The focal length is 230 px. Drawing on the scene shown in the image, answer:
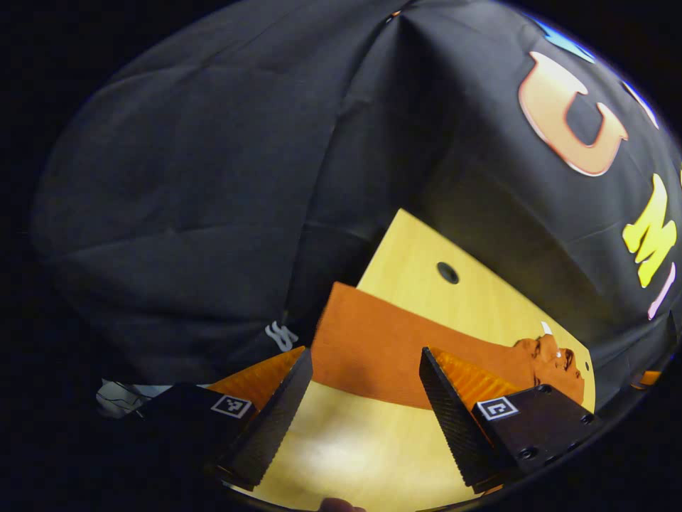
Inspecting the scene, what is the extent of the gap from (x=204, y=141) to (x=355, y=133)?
0.899 ft

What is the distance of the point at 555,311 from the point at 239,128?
2.971 feet

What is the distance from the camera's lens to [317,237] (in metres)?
0.557

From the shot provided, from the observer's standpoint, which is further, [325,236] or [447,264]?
[325,236]

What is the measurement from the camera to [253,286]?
1.771 ft

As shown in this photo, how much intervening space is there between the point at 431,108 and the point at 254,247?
1.549ft

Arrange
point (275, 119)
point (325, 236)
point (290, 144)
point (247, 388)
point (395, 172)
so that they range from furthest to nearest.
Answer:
point (325, 236)
point (395, 172)
point (290, 144)
point (275, 119)
point (247, 388)

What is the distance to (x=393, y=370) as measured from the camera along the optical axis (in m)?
0.202

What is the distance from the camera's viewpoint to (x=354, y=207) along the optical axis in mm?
505

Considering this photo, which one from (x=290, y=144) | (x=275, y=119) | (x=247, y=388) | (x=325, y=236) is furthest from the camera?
(x=325, y=236)

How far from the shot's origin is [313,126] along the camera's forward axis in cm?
33.7

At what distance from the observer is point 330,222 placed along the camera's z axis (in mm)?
537

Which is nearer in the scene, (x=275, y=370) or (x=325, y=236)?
(x=275, y=370)

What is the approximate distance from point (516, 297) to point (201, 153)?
73.1 centimetres

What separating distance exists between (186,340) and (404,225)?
0.645 m

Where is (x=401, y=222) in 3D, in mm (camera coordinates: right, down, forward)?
(115, -73, 420)

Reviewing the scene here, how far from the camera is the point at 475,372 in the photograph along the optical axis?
0.093 metres

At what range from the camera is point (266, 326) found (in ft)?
2.291

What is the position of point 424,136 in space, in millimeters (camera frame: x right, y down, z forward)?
(150, -263, 358)

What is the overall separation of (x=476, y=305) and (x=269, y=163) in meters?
0.459

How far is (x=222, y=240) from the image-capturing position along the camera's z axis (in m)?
0.395

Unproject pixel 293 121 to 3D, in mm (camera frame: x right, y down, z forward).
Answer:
(-86, -248, 309)

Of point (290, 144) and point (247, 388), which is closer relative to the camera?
point (247, 388)
